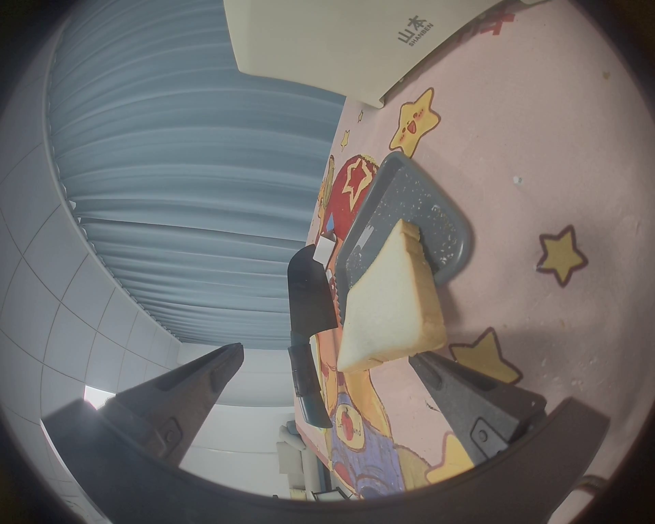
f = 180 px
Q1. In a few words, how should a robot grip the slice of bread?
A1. Gently, so it isn't squashed.

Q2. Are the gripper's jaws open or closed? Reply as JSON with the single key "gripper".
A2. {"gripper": "open"}

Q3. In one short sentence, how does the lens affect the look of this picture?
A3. The wide fisheye lens bends straight lines and darkens the corners.

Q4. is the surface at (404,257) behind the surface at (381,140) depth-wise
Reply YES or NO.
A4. NO

